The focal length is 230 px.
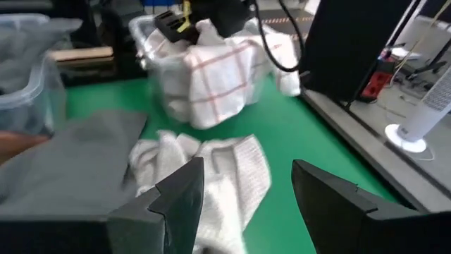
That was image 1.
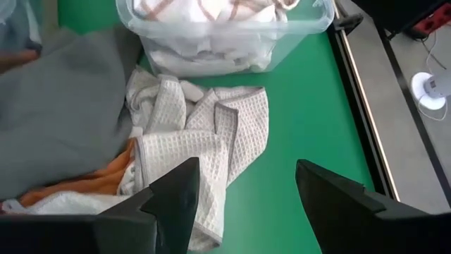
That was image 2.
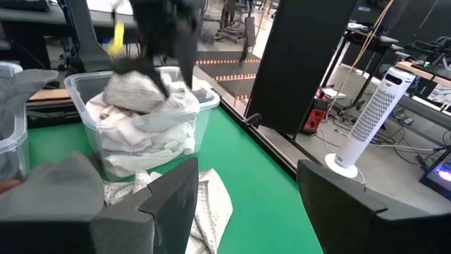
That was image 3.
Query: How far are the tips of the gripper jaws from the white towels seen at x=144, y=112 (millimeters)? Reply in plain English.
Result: Straight-line range from the fingertips to the white towels seen at x=144, y=112: 364 mm.
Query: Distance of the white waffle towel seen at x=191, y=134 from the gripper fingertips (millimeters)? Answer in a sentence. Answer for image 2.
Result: The distance from the fingertips to the white waffle towel seen at x=191, y=134 is 217 mm.
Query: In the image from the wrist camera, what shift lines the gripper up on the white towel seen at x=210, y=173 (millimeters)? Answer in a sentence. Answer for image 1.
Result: Getting the TCP in line with the white towel seen at x=210, y=173 takes 38 mm left and 131 mm down.
